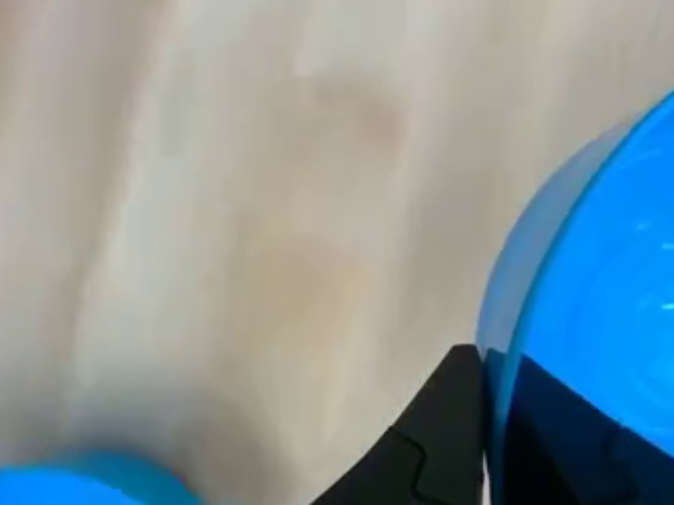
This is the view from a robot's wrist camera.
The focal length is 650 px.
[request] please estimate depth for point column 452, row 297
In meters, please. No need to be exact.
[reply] 0.23
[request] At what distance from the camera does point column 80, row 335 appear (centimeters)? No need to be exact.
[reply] 24
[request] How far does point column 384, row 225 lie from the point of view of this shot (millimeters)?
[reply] 227
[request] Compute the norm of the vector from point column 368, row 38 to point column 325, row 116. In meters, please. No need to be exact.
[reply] 0.03
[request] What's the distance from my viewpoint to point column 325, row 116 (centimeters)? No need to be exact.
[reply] 23
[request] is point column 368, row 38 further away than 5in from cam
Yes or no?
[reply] yes
